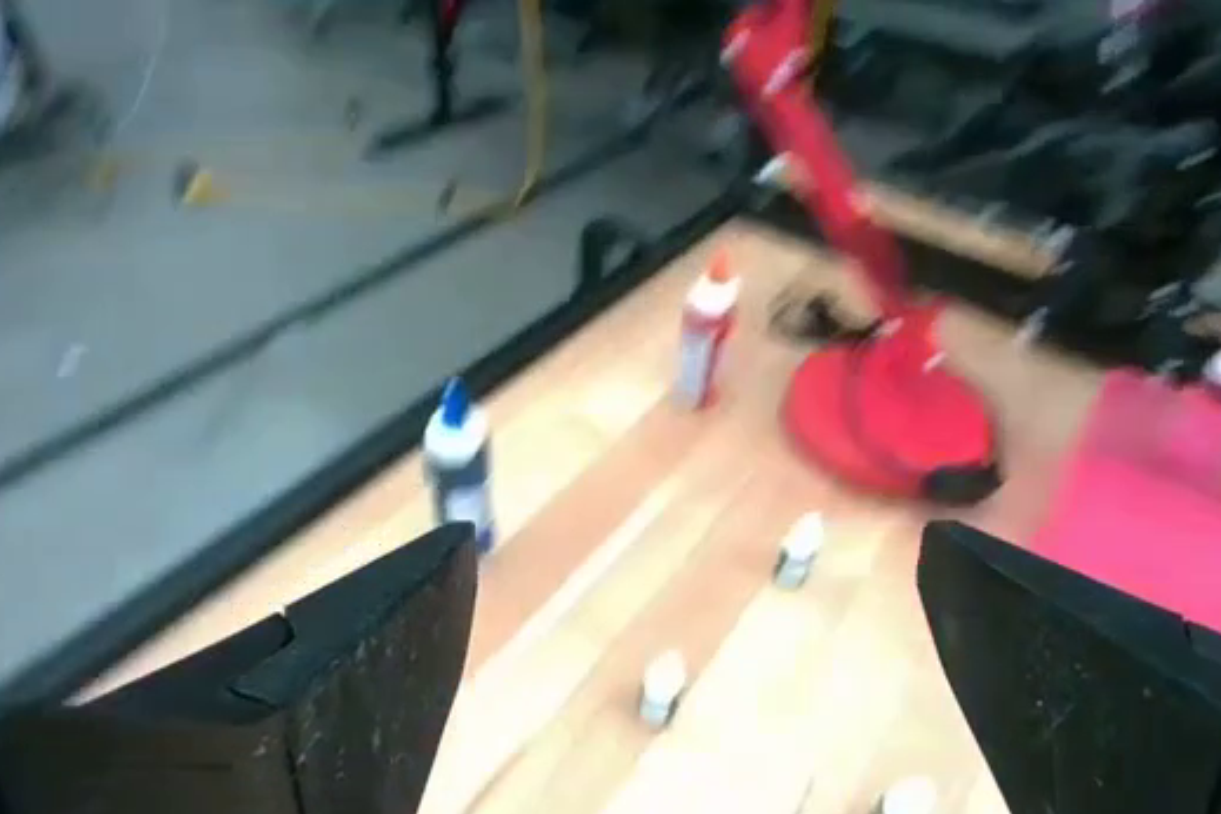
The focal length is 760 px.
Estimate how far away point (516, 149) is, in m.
2.889
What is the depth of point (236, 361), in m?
1.870
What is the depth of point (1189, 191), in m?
0.548
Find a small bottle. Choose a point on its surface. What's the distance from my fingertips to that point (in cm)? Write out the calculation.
Where the fingertips would meet: pixel (684, 564), depth ≈ 11.0 cm
Small bottle: pixel (457, 469), depth ≈ 40.0 cm
Ahead = object depth - fingertip depth = 40.0 - 11.0 = 29.0 cm
Right of the fingertips ≈ -9.2 cm
Down from the fingertips ≈ 0.1 cm
Total distance = sqrt(ahead^2 + right^2 + down^2) = sqrt(29.0^2 + (-9.2)^2 + 0.1^2) = 30.4 cm
